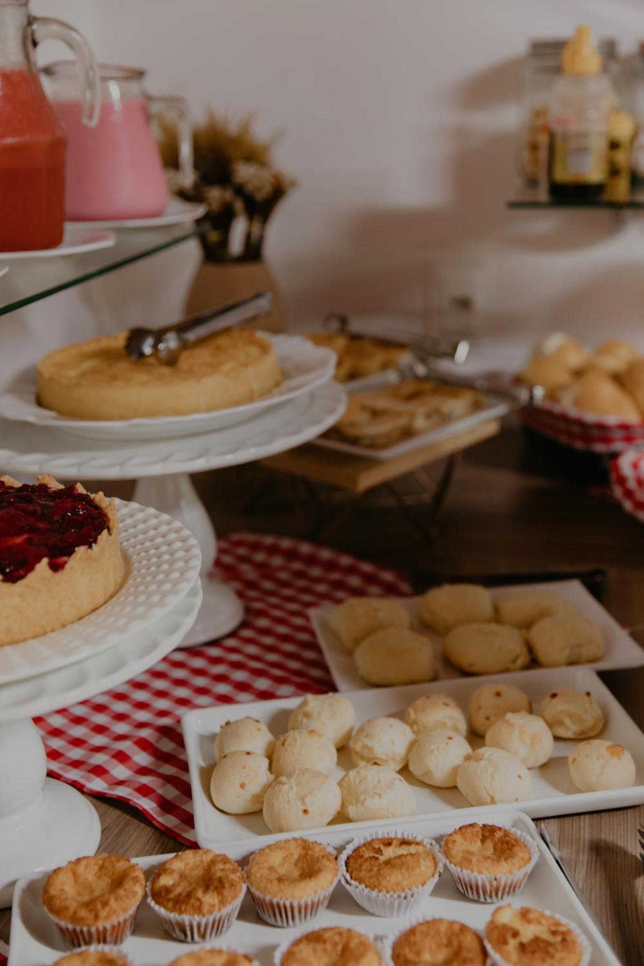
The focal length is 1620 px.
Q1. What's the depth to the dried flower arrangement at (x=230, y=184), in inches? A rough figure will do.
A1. approximately 84 in

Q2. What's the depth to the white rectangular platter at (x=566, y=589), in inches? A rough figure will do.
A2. approximately 69 in

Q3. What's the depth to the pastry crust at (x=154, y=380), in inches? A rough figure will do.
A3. approximately 60 in

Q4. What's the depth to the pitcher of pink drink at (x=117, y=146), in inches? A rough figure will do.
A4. approximately 63 in

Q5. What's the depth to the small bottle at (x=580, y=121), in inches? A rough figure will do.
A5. approximately 81 in

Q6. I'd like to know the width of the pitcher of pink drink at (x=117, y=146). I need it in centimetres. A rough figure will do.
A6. approximately 16 cm

